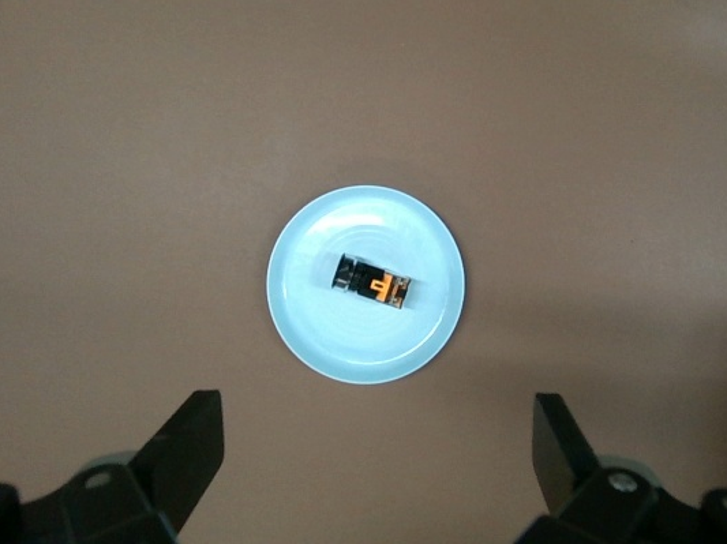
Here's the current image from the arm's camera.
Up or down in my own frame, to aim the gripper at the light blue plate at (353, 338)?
down
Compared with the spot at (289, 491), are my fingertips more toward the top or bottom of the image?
top
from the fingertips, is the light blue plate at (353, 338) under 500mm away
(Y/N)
Y
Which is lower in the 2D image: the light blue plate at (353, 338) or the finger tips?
the finger tips
